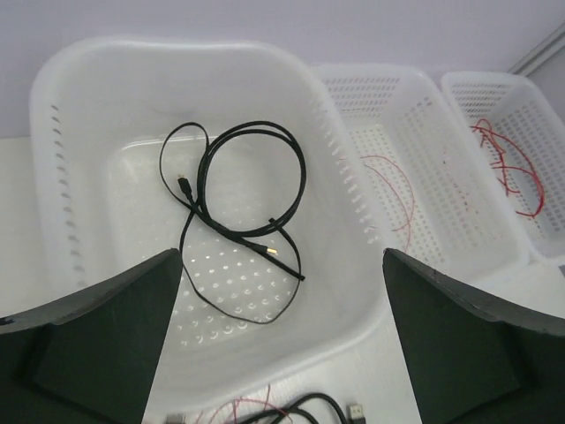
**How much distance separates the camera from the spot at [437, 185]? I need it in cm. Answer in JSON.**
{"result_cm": 56.1}

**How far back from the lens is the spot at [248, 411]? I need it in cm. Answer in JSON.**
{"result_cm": 37.6}

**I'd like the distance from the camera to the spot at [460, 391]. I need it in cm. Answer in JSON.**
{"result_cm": 8.5}

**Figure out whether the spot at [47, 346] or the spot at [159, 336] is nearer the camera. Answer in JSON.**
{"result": "spot at [47, 346]"}

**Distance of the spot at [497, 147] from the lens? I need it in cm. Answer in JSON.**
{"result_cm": 70.3}

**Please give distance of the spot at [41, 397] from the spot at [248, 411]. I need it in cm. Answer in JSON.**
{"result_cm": 35.5}

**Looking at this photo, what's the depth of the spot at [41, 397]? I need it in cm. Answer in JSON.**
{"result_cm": 6.7}

